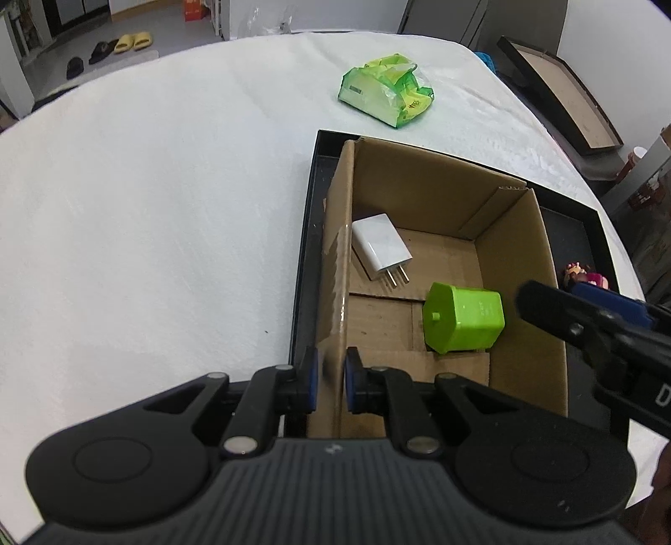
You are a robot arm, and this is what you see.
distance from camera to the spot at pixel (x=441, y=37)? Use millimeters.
About 1044 mm
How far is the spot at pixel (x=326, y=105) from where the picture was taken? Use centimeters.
About 35.8 cm
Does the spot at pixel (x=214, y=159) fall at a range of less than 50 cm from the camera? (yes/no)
Yes
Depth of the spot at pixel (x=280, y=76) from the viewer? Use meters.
About 0.373 m
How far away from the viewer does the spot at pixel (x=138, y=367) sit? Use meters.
About 0.206 m
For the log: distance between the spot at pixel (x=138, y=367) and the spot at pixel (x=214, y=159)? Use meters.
About 0.220 m
